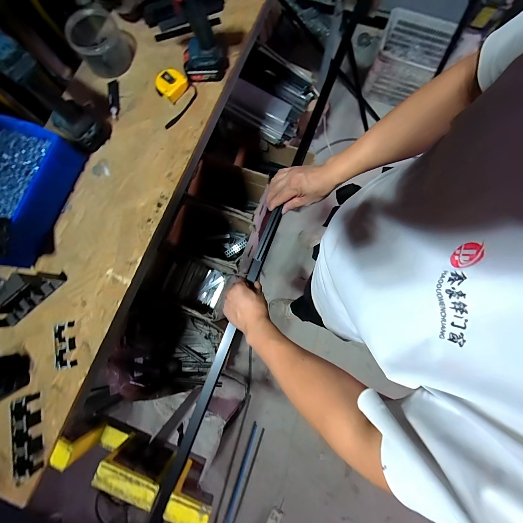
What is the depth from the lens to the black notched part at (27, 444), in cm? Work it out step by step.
Edges: (25, 395), (29, 477)
Physical span across the line of sight ≈ 15.7 cm
Span in pixels = sqrt((29 - 25)^2 + (477 - 395)^2) = 82 px
Focal length ≈ 240 px
Distance = focal length * physical span / span in pixels = 240 * 15.7 / 82 = 46.0 cm
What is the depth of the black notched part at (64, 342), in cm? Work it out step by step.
Edges: (63, 322), (66, 369)
Physical span across the line of sight ≈ 9.6 cm
Span in pixels = sqrt((66 - 63)^2 + (369 - 322)^2) = 47 px
Distance = focal length * physical span / span in pixels = 240 * 9.6 / 47 = 49.0 cm
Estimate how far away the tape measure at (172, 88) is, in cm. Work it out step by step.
Edges: (158, 73), (183, 94)
Physical span across the line of sight ≈ 7.9 cm
Span in pixels = sqrt((183 - 158)^2 + (94 - 73)^2) = 33 px
Distance = focal length * physical span / span in pixels = 240 * 7.9 / 33 = 57.5 cm
